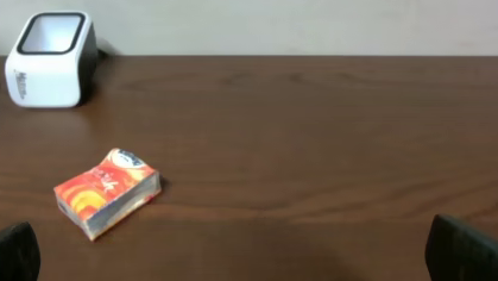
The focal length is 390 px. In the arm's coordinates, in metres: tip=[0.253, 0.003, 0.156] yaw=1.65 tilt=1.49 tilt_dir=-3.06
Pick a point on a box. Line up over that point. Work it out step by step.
Box: at (101, 194)
Spot straight below the gripper: below the picture
Offset right in the picture ≈ -0.101 m
Offset up in the picture ≈ 0.165 m
Picture right, in the arm's axes = (cos(yaw), sin(yaw)) = (cos(1.65), sin(1.65)) = (-0.079, 0.997)
Picture up, in the arm's axes = (-sin(yaw), cos(yaw)) = (-0.997, -0.079)
Move = offset right * picture right + offset up * picture up = -0.101 * (-0.079, 0.997) + 0.165 * (-0.997, -0.079) = (-0.157, -0.114) m
New position = tip + move = (0.253, 0.003) + (-0.157, -0.114) = (0.096, -0.111) m
Length of the move = sqrt((-0.157)^2 + (-0.114)^2) = 0.194 m
Lined up before moving (within 0.02 m)? 0.194 >= 0.02, so no
